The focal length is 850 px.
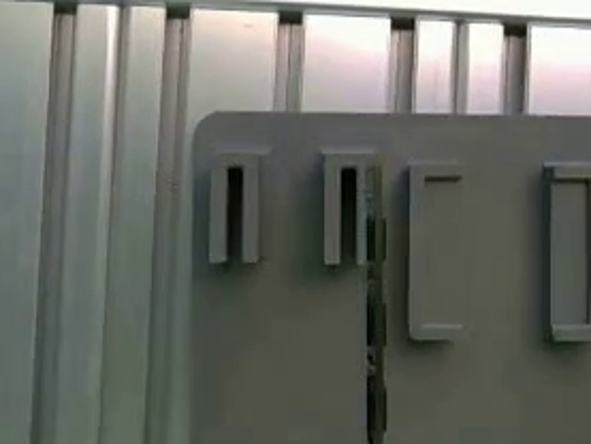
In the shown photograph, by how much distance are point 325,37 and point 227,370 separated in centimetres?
11.9

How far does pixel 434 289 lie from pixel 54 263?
131 millimetres

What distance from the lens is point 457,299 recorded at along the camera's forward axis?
281 mm

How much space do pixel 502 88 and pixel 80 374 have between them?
0.178 meters

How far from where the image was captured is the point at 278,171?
0.288m

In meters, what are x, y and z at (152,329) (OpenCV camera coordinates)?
(-0.049, 0.037, 0.298)

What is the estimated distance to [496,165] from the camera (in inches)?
11.31

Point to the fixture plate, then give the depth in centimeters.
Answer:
[493, 430], 29.3 centimeters

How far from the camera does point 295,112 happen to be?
0.966 feet

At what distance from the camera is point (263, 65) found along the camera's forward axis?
29.2 centimetres

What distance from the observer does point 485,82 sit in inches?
11.51

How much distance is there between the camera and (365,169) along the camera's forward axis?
0.271 m

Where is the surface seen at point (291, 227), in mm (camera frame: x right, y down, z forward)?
(-1, 1, 289)

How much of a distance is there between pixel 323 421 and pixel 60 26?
16.5cm

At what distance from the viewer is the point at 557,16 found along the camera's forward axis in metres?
0.290
